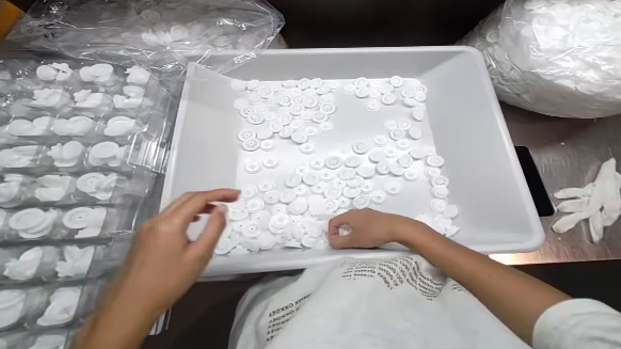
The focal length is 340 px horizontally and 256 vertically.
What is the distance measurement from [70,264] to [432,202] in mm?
449

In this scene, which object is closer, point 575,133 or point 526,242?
point 526,242

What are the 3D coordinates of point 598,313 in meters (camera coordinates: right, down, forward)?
(0.223, 0.140, 0.283)

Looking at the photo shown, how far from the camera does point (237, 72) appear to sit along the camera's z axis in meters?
0.584

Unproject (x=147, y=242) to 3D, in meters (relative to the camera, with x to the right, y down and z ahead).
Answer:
(-0.122, 0.063, 0.311)

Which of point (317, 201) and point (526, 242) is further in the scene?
point (317, 201)

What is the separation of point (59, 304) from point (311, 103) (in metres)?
0.423

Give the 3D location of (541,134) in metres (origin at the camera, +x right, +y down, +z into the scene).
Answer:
(0.411, -0.087, 0.563)

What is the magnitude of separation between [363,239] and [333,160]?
0.610 feet

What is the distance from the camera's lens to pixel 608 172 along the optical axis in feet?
1.757

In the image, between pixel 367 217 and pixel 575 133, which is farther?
pixel 575 133

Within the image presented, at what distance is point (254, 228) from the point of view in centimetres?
54.6

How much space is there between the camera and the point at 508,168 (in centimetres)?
45.6

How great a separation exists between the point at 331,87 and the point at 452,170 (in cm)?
27.6

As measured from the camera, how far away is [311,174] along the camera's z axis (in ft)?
1.846

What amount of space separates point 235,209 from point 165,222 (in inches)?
9.57

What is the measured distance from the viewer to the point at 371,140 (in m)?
0.569

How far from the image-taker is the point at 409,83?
1.891ft

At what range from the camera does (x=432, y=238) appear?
0.398 metres

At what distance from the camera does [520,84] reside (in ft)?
1.517

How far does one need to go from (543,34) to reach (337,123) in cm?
35.0
